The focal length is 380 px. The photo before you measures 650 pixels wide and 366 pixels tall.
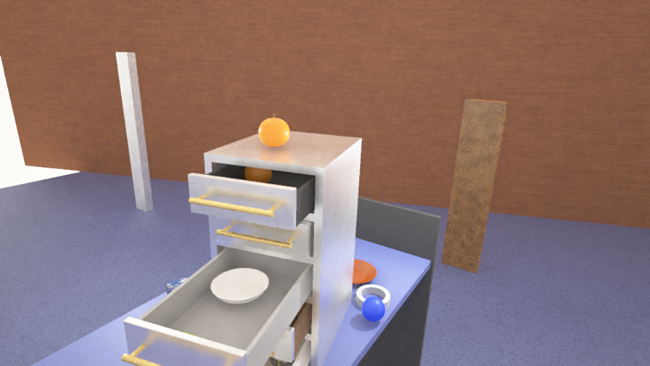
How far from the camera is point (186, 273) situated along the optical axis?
2.66m

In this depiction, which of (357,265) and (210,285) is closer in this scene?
(210,285)

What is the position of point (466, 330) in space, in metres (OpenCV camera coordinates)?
(0.819, 0.853, 2.190)

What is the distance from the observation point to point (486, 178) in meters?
2.57

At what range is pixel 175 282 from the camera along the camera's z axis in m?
1.09

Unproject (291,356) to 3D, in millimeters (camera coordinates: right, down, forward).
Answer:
(-68, 349, 760)

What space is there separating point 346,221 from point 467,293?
6.346ft

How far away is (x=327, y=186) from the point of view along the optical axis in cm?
75.7

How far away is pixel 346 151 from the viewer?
0.86 meters

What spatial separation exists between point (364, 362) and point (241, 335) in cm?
119.8

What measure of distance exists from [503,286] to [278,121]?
2.39 m

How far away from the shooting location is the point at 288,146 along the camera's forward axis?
34.82 inches

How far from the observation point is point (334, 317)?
3.194 feet

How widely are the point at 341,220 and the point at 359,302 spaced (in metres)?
0.36

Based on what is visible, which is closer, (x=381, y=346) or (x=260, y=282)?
(x=260, y=282)

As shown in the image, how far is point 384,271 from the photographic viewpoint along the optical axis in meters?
1.32

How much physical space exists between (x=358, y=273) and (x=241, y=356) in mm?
791

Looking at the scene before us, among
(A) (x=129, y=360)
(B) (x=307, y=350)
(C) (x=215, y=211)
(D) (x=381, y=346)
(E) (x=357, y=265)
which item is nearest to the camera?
(A) (x=129, y=360)

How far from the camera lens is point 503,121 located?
242.2 cm

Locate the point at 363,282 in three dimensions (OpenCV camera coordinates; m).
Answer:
(0.123, 0.321, 1.216)

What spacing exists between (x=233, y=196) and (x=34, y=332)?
2113 millimetres

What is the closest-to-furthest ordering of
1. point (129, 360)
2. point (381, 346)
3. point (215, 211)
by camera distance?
1. point (129, 360)
2. point (215, 211)
3. point (381, 346)
